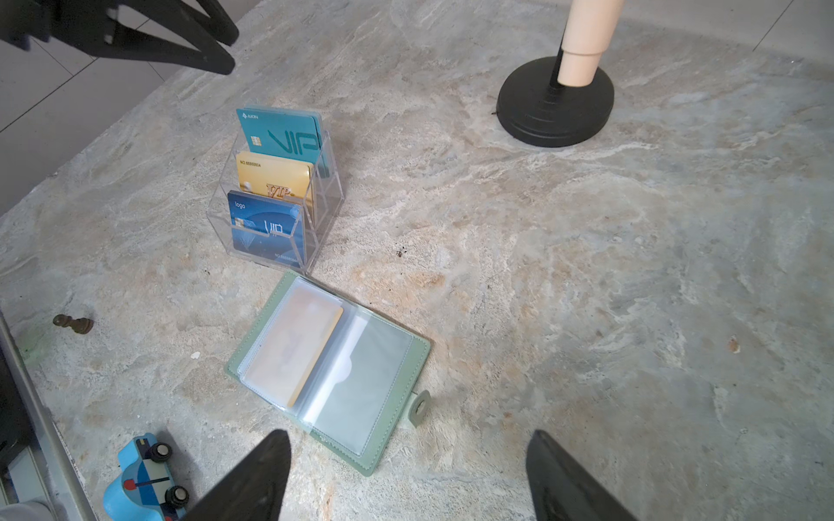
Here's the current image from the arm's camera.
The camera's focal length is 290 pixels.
Q1. The facing sleeve located at column 361, row 387 within 230 millimetres of the fingers' ends? Format: JSON
A1. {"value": true}

Q2. How far left or right should I steer the arm to line up with the tan credit card located at column 293, row 347 in millimetres? Format: JSON Positive means right.
A2. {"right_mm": -91}

Q3. Looking at this photo, what's the depth of the tan credit card located at column 293, row 347 in millimetres? Format: JSON
A3. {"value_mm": 254}

